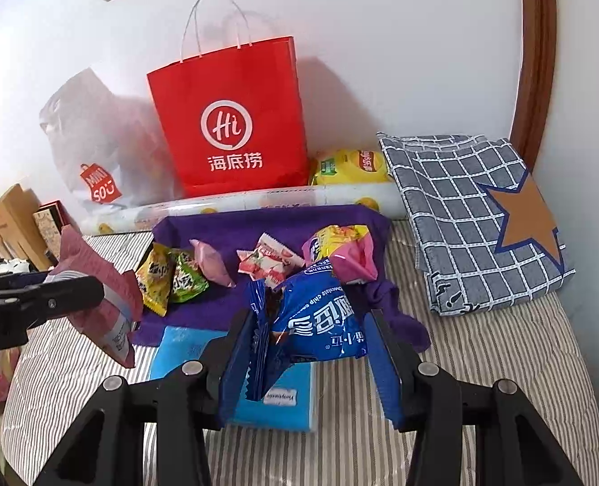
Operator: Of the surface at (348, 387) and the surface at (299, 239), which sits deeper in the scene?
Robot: The surface at (299, 239).
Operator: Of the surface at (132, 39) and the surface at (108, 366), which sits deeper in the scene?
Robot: The surface at (132, 39).
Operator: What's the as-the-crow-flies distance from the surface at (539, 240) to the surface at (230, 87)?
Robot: 50.0 centimetres.
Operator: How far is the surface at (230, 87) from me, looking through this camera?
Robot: 33.9 centimetres.
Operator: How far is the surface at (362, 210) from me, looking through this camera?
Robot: 38.9 centimetres.
